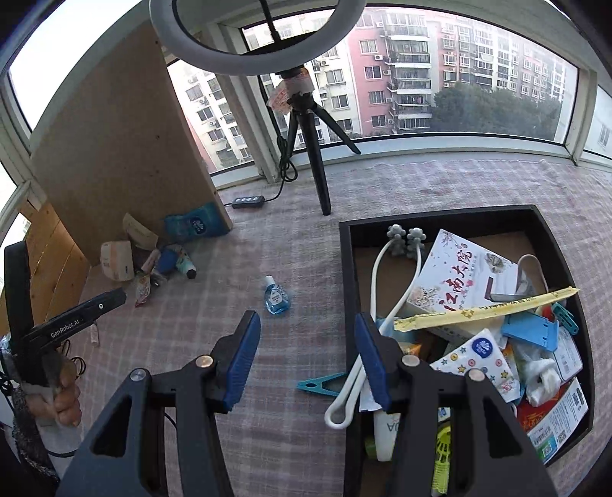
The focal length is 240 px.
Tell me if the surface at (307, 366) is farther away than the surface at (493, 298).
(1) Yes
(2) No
1
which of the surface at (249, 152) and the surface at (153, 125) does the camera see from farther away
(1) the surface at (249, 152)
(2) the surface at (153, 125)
1
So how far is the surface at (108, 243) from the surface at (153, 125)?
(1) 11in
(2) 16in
1
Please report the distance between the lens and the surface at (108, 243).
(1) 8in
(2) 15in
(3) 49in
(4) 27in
2
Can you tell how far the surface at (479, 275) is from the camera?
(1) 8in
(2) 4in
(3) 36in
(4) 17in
1
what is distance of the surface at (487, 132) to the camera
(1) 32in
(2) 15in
2
